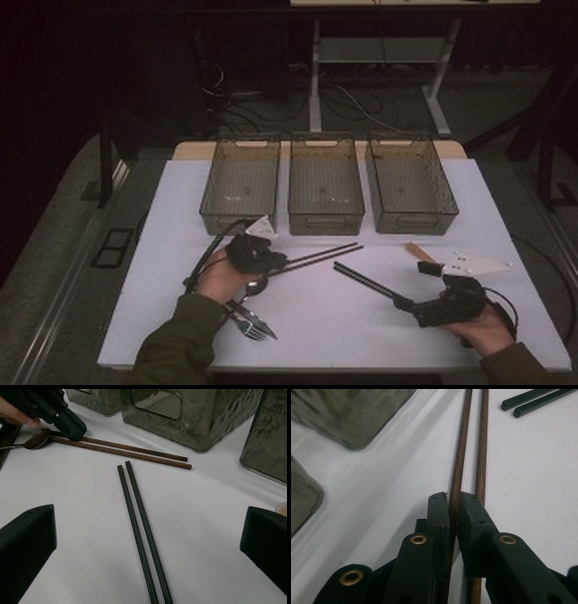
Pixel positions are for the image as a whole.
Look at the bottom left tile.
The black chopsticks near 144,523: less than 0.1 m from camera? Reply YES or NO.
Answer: NO.
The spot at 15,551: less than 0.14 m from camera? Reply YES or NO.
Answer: YES.
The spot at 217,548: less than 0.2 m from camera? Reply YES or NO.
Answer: YES.
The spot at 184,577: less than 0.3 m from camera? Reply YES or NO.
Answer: YES.
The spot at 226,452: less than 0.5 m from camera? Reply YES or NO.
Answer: YES.
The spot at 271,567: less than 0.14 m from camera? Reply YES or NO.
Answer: YES.
